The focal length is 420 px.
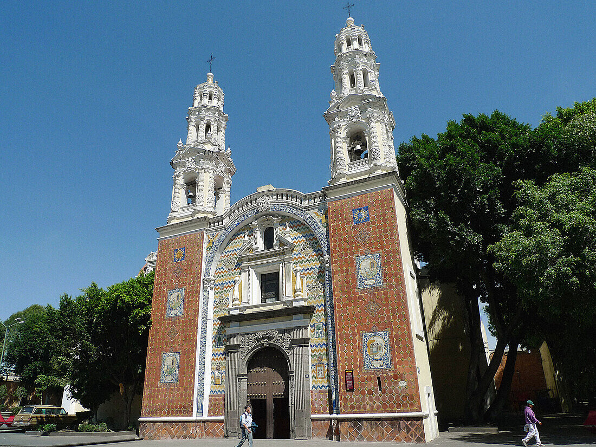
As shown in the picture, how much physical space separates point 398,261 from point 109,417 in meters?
19.2

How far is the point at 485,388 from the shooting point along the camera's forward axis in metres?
17.0

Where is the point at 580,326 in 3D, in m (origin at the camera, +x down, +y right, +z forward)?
(3.46, 9.47, 14.05)

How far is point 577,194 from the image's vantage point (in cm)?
1279

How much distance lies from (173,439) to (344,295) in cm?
919

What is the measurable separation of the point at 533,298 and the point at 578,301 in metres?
1.14

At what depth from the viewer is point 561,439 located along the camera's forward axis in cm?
1247

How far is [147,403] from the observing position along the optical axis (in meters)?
18.3

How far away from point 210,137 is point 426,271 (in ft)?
44.7

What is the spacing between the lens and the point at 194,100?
2445 centimetres

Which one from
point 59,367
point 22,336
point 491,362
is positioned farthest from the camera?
point 22,336

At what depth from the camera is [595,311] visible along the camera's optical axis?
1194 cm

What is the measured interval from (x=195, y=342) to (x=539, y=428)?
14453 mm

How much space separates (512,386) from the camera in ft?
105

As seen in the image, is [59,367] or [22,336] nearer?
[59,367]

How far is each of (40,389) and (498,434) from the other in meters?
28.0

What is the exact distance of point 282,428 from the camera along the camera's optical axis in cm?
1616

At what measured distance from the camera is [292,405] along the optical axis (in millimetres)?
15445

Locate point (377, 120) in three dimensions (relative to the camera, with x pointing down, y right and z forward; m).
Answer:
(-4.59, 3.52, 18.55)

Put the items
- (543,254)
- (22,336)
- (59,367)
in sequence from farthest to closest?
(22,336) > (59,367) > (543,254)

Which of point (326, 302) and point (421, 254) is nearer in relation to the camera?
point (326, 302)

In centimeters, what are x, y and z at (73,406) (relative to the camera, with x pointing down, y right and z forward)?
(1465, -1797, 3356)

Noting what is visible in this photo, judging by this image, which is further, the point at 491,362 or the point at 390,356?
the point at 491,362
